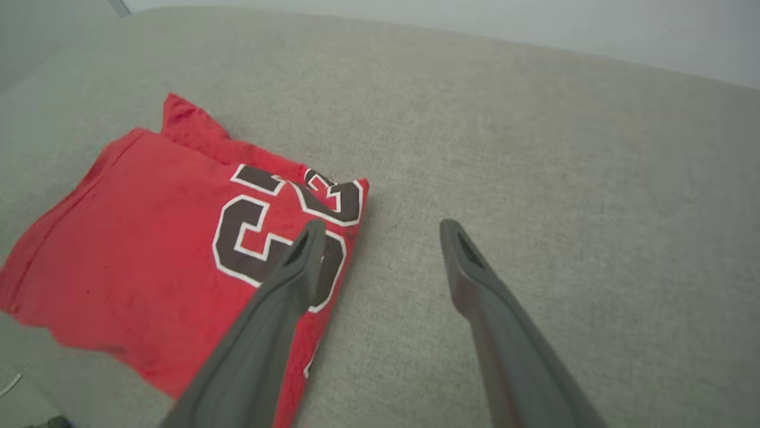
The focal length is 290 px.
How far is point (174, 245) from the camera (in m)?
0.175
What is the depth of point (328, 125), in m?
0.260
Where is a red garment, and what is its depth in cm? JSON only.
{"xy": [135, 269], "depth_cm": 17.1}
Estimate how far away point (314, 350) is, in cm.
16.4
